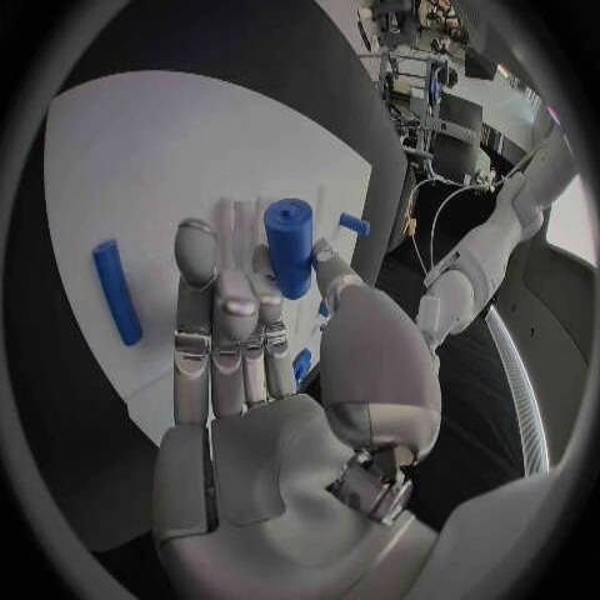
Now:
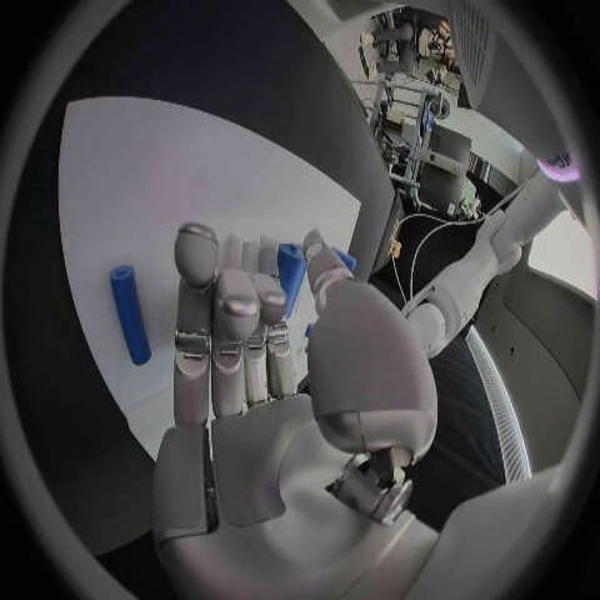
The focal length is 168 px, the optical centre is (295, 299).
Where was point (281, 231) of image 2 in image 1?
[282, 190]
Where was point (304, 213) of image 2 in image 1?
[309, 173]
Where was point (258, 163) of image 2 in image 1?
[249, 116]
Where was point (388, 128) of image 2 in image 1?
[395, 100]
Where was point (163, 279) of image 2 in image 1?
[148, 251]
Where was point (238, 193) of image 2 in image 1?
[228, 149]
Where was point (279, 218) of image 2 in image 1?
[279, 177]
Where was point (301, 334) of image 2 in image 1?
[315, 312]
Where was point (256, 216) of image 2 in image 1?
[252, 175]
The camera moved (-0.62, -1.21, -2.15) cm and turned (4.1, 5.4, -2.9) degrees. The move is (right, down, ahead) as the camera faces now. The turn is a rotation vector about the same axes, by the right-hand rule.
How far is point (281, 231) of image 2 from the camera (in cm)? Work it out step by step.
Same point in image 1: (282, 190)
Lens distortion: too large to triangulate
Depth by eye ≈ 16.5 cm
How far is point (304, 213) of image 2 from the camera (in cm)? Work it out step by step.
Same point in image 1: (309, 173)
Lens distortion: too large to triangulate
Depth by eye ≈ 18.0 cm
